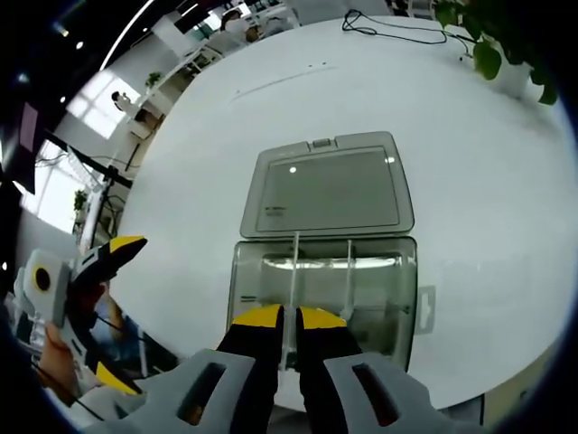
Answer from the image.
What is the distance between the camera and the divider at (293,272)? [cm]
19.0 cm.

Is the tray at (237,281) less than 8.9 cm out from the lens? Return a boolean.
False

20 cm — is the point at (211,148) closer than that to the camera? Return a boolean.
False

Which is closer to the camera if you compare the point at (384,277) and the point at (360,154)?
The point at (384,277).

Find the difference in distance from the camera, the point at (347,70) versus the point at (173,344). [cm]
5.3 cm.

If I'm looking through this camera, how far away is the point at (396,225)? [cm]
13.9 cm.

